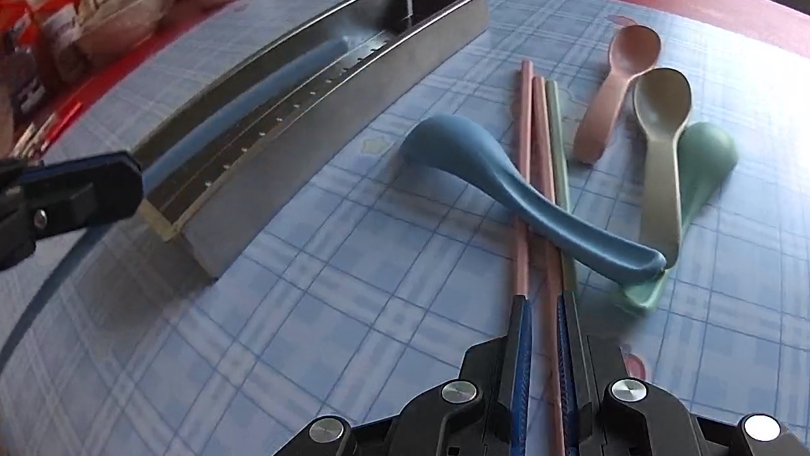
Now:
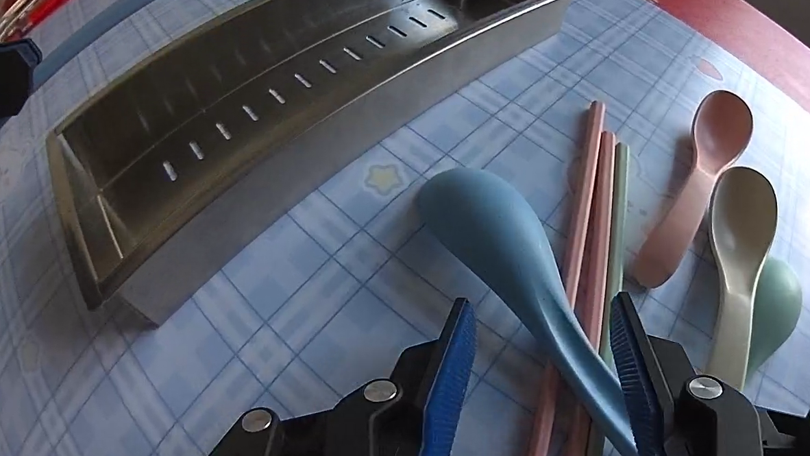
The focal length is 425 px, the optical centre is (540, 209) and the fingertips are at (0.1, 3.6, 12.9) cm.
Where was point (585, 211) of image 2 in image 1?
[527, 126]
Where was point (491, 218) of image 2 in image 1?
[457, 139]
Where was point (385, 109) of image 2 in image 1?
[362, 100]
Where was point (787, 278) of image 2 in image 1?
[716, 132]
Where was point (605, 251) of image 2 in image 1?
[547, 148]
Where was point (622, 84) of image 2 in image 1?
[547, 48]
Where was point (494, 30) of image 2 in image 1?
[430, 29]
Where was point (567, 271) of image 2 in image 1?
[521, 165]
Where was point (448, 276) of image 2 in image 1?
[432, 186]
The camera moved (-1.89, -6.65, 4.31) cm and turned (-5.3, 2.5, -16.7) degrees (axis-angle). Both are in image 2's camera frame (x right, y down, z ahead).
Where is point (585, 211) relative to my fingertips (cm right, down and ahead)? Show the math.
Same point in image 1: (527, 126)
Lens distortion: small
With the camera's turn undone = (527, 126) rotated by (5.3, -2.5, 16.7) degrees = (539, 82)
Shift in y = 82 - 211 = -129 px
Pixels from centre = 82 - 209 = -127 px
Depth = (focal length · move down - pixels from centre · move ahead) / shift = (425 · (-6.65) - (-127) · 4.31) / (-129) = (-2826.25 - (-547.37)) / (-129) = -2278.88 / (-129) = 17.7 cm
Right of the camera = (x - centre x) · depth / focal length = (585 - 540) · 17.7 / 425 = 1.9 cm
Down from the camera = (y - centre y) · depth / focal length = (211 - 209) · 17.7 / 425 = 0.1 cm
From the fingertips = (right, down, depth) - fingertips = (1.9, 0.1, 17.7) - (0.1, 3.6, 12.9) = (1.8, -3.5, 4.8) cm
Would closing now pinch that exact spot? no
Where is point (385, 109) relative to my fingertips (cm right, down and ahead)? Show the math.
Same point in image 1: (362, 100)
Lens distortion: too large to triangulate
Depth ≈ 15.3 cm
Right of the camera ≈ -6.0 cm
Down from the camera ≈ -3.8 cm
From the fingertips = (right, down, depth) - fingertips = (-6.0, -3.8, 15.3) - (0.1, 3.6, 12.9) = (-6.1, -7.4, 2.4) cm
Would closing now pinch that exact spot? no
